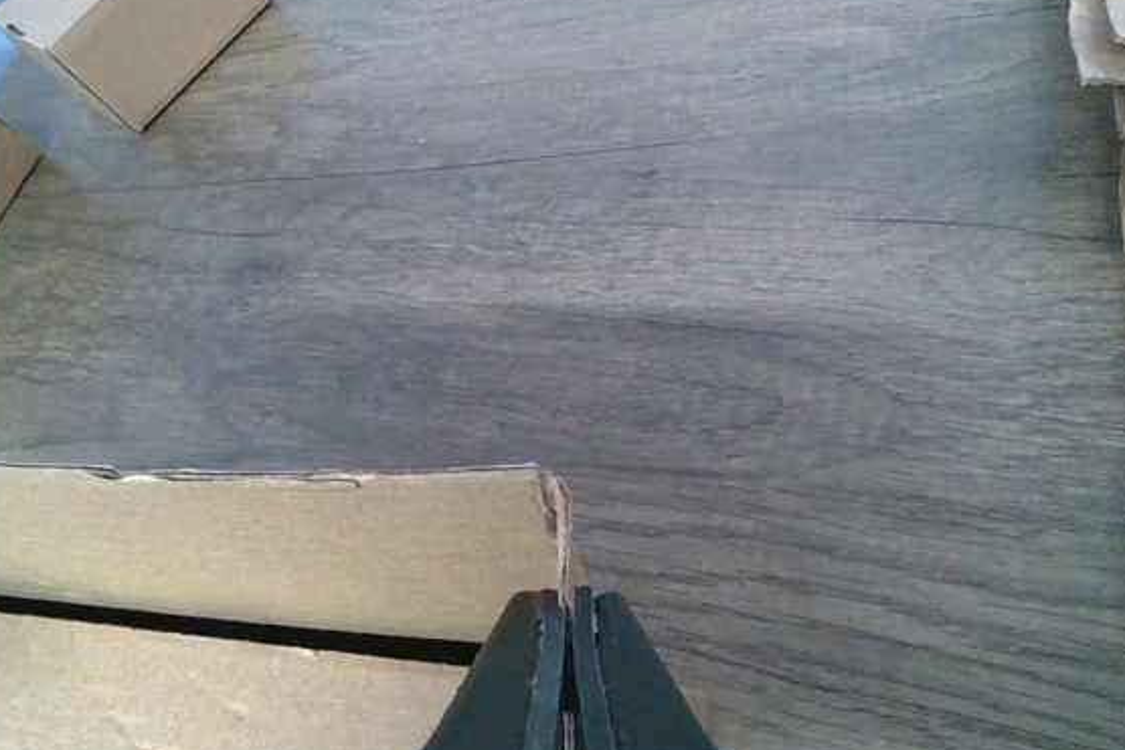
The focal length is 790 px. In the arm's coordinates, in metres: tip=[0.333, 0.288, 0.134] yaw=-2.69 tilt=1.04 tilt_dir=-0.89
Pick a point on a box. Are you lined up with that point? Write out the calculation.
Box: at (132, 5)
Where the gripper would land, going straight down: (565, 642)
Offset right in the image ≈ -0.264 m
Offset up in the image ≈ 0.350 m
Image right, in the arm's axes = (cos(yaw), sin(yaw)) = (cos(-2.69), sin(-2.69)) = (-0.900, -0.436)
Image up, in the arm's axes = (-sin(yaw), cos(yaw)) = (0.436, -0.900)
Move = offset right · image right + offset up · image up = -0.264 · (-0.900, -0.436) + 0.350 · (0.436, -0.900) = (0.390, -0.200) m
Target = tip + move = (0.333, 0.288) + (0.390, -0.200) = (0.723, 0.088) m
Length of the move = √(0.390² + (-0.200)²) = 0.438 m
Lined up (within 0.02 m)? 0.438 ≥ 0.02, so no
